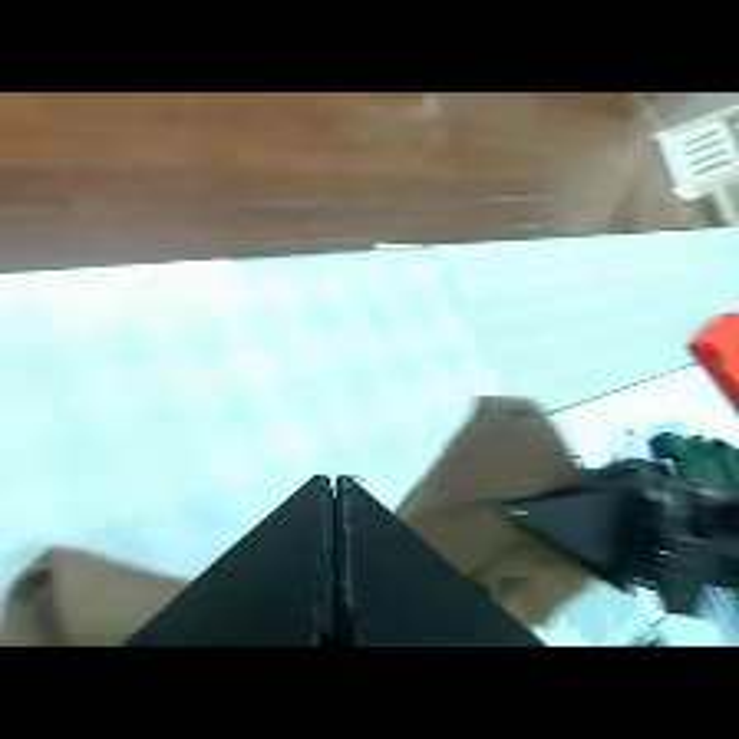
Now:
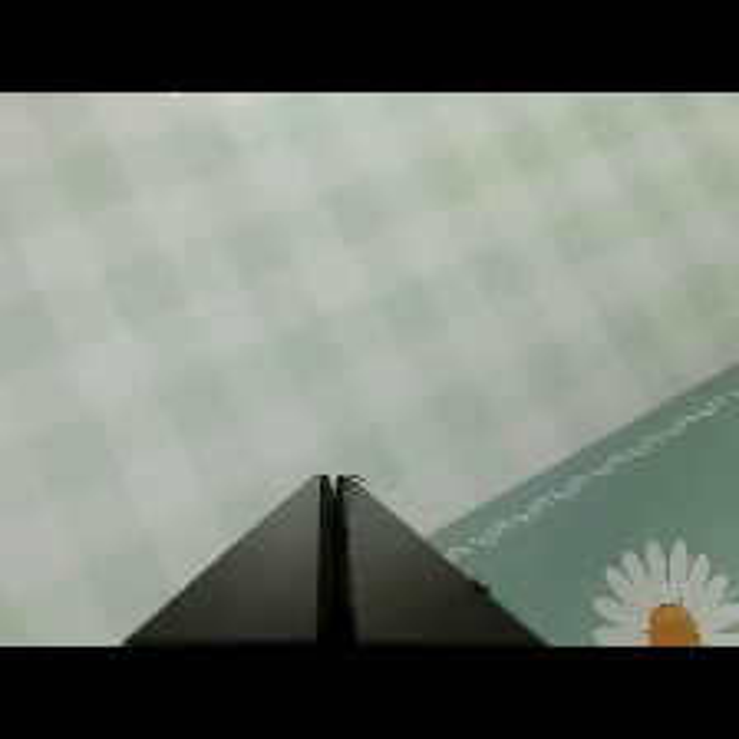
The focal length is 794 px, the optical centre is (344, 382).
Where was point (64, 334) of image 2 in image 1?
out of view
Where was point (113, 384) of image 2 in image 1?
out of view
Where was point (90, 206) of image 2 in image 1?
out of view
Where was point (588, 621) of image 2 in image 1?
out of view
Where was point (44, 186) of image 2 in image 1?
out of view
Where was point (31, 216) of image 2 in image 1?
out of view
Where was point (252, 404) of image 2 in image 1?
out of view
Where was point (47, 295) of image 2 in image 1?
out of view
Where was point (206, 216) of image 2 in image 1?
out of view
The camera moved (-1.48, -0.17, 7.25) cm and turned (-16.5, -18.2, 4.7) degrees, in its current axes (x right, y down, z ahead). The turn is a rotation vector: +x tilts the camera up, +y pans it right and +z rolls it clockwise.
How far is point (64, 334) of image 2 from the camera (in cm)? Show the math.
In image 1: out of view, so can't triangulate
Estimated depth ≈ 46.4 cm
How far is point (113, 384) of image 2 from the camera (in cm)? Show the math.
In image 1: out of view, so can't triangulate
Estimated depth ≈ 46.5 cm
